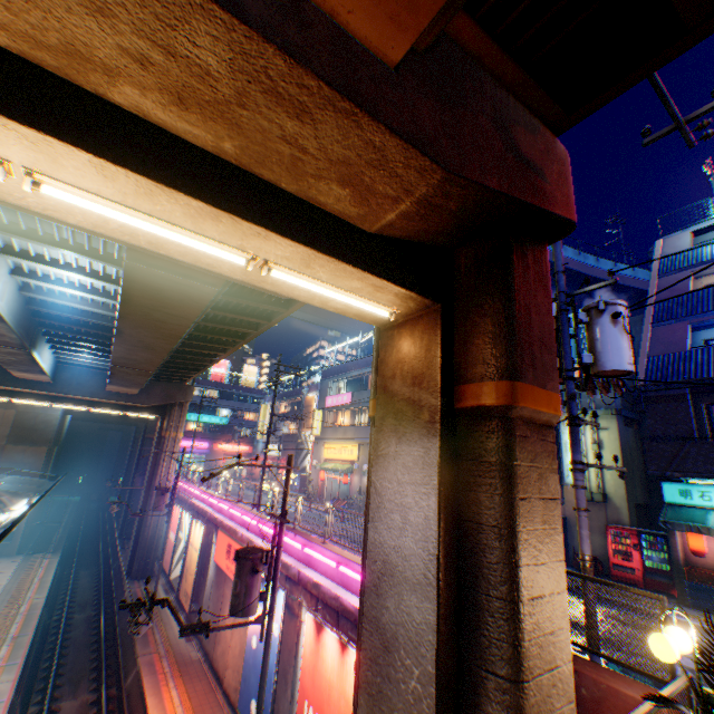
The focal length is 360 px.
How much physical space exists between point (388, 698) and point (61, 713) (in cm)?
1959

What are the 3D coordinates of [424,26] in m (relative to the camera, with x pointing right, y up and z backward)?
(0.63, 3.10, -3.35)

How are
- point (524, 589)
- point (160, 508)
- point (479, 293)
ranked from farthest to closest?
point (160, 508) > point (479, 293) > point (524, 589)

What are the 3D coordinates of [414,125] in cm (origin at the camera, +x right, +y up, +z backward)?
(60, 241, -372)

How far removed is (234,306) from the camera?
14672 mm

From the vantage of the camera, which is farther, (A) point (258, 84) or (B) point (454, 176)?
(B) point (454, 176)

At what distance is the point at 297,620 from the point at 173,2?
14679 millimetres

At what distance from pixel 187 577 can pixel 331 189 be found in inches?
964

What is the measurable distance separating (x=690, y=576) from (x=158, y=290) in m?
19.3

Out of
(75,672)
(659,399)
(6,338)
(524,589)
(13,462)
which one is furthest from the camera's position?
(13,462)

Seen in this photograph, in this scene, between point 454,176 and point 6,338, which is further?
point 6,338

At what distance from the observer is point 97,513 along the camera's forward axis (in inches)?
2244

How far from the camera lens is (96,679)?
1741 cm

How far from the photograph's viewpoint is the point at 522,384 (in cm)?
497

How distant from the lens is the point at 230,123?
3.54m

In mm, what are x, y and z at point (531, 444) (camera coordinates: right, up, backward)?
(2461, -1234, -5031)

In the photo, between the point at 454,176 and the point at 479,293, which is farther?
the point at 479,293

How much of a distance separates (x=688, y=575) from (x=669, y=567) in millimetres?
1186

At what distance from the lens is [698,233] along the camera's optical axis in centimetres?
1888

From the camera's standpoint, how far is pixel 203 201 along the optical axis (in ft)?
12.4

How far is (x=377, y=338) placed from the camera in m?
7.49

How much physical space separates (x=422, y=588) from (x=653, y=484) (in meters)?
18.3

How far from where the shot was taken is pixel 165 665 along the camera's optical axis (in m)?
16.9
